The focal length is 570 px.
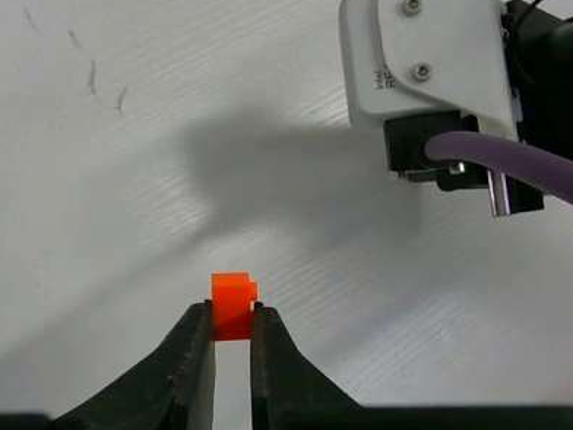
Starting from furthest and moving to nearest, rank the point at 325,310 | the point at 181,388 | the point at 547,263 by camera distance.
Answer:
the point at 547,263, the point at 325,310, the point at 181,388

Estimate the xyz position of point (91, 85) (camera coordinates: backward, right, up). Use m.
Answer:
(-0.288, -0.099, 0.065)

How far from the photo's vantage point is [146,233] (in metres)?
0.291

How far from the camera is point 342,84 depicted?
13.26 inches

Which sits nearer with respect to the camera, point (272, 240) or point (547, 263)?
point (272, 240)

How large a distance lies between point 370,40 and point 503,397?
0.271 meters

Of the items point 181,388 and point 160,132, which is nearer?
point 181,388

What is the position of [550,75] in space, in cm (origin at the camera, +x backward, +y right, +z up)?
(-21.6, 9.6, 5.1)

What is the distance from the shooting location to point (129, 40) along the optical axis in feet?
0.971

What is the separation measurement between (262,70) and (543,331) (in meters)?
0.238

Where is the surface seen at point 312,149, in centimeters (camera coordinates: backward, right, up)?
(-32.4, 1.4, 3.6)

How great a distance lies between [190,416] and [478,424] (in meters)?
0.071

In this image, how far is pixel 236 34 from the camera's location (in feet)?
1.032

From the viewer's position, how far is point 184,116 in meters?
0.302

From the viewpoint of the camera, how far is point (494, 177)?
21.2cm

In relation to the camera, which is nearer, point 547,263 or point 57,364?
point 57,364

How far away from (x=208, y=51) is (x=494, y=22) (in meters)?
0.165

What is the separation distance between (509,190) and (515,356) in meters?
0.187

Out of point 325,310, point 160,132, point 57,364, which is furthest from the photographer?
point 325,310

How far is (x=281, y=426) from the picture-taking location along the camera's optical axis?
0.130ft

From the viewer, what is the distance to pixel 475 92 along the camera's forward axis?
0.174 meters

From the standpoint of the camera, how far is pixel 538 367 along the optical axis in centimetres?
36.4

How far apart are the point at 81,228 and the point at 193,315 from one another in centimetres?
16.9
